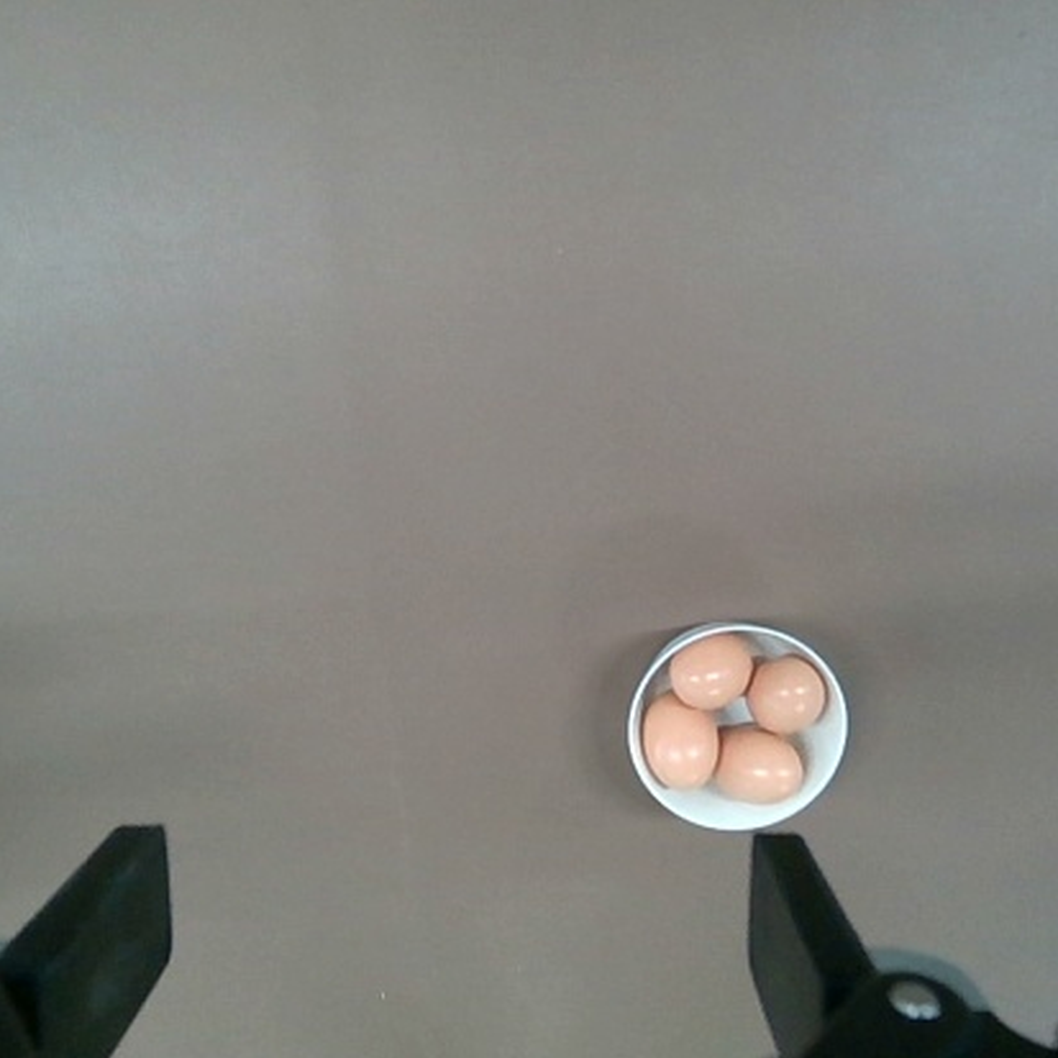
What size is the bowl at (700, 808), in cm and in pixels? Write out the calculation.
Physical size ≈ 11.9 cm
Edges: (628, 726), (846, 726)
Size in pixels = 846 − 628 = 218 px
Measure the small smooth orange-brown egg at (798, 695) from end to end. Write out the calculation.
Physical size ≈ 4.0 cm
Edges: (749, 695), (826, 695)
Size in pixels = 826 − 749 = 77 px
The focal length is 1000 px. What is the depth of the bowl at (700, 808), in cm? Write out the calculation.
Depth = focal length × physical size ÷ size in pixels = 1000 × 11.9 ÷ 218 = 54.6 cm
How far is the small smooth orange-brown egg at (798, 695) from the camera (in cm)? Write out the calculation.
Depth = focal length × physical size ÷ size in pixels = 1000 × 4.0 ÷ 77 = 51.9 cm
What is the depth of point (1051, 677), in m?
0.570
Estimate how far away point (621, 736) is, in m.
0.584
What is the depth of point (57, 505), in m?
0.572
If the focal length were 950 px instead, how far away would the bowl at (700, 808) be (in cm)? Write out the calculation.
Depth = focal length × physical size ÷ size in pixels = 950 × 11.9 ÷ 218 = 51.9 cm
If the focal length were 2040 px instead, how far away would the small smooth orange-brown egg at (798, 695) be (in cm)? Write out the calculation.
Depth = focal length × physical size ÷ size in pixels = 2040 × 4.0 ÷ 77 = 106.0 cm
